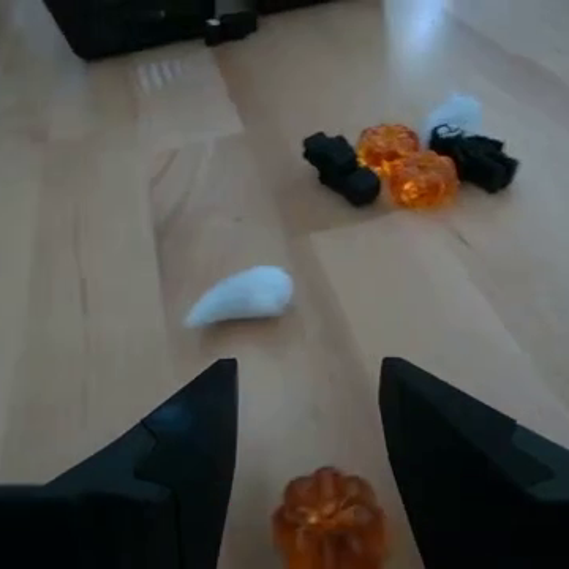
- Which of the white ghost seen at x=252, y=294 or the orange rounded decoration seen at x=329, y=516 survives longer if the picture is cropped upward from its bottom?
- The white ghost.
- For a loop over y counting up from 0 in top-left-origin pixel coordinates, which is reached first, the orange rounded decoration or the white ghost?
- The white ghost.
